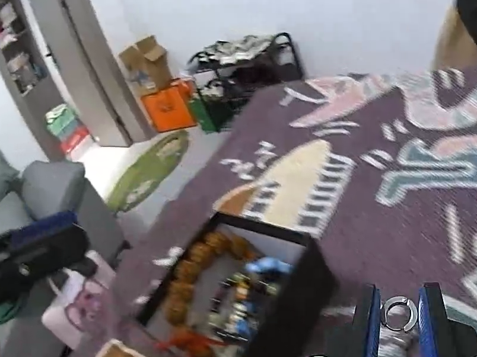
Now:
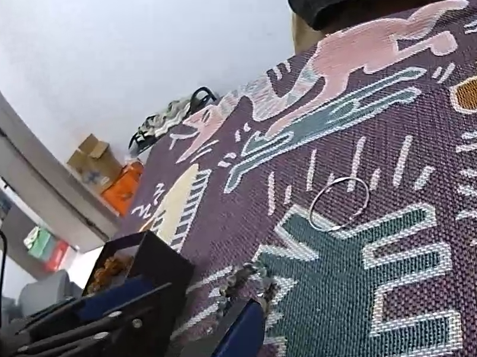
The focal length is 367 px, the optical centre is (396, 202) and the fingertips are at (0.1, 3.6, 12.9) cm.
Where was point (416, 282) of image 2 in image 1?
out of view
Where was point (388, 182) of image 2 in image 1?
out of view
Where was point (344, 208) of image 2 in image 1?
out of view
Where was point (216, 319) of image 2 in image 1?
out of view
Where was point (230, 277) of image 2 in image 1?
[408, 325]
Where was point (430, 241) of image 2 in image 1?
out of view
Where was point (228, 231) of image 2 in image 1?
[388, 255]
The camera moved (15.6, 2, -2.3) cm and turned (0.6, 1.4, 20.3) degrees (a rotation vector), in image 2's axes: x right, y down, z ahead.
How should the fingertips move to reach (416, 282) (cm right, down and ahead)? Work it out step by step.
Match in image 1: out of view, so can't triangulate
Depth ≈ 20.0 cm
Right of the camera = (x - centre x) · depth / focal length = (416 - 396) · 20.0 / 367 = 1.1 cm
Down from the camera = (y - centre y) · depth / focal length = (282 - 202) · 20.0 / 367 = 4.4 cm
Offset = (right, down, depth) - fingertips = (1.1, 4.4, 20.0) - (0.1, 3.6, 12.9) = (1.0, 0.8, 7.1) cm
Between the fingers? no
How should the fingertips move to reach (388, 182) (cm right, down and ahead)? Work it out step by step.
Match in image 1: out of view, so can't triangulate
Depth ≈ 26.0 cm
Right of the camera = (x - centre x) · depth / focal length = (388 - 396) · 26.0 / 367 = -0.6 cm
Down from the camera = (y - centre y) · depth / focal length = (182 - 202) · 26.0 / 367 = -1.4 cm
Offset = (right, down, depth) - fingertips = (-0.6, -1.4, 26.0) - (0.1, 3.6, 12.9) = (-0.7, -5.0, 13.1) cm
Between the fingers? no
